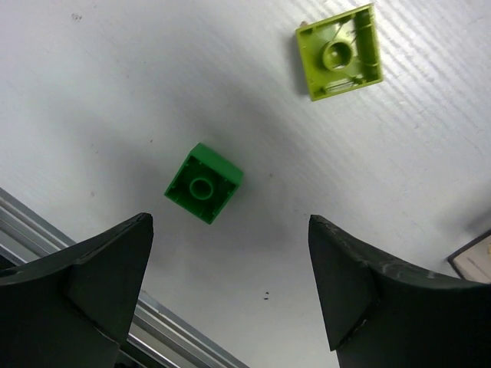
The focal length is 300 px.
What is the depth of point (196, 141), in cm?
17.7
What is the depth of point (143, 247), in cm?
13.8
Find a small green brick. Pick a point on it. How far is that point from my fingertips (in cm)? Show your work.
Where the fingertips would meet: at (228, 220), depth ≈ 14.9 cm
Small green brick: at (209, 179), depth ≈ 16.4 cm
Forward = object depth - fingertip depth = 16.4 - 14.9 = 1.5 cm
Right of the fingertips ≈ -1.1 cm
Down from the fingertips ≈ -2.1 cm
Distance = √(forward² + right² + down²) = √(1.5² + (-1.1)² + (-2.1)²) = 2.8 cm
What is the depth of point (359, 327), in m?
0.084
